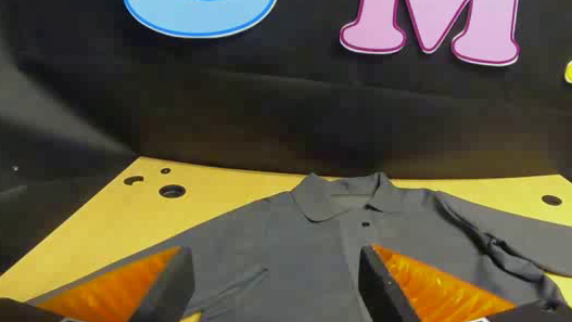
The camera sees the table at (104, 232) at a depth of 50 cm.
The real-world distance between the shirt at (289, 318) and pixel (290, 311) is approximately 1 cm.
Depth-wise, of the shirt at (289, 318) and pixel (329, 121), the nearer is the shirt at (289, 318).
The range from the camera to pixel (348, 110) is 64 cm.
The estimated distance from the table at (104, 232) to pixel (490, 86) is 74 cm.
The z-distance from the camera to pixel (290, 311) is 39 cm.
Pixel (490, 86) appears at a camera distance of 56 cm.
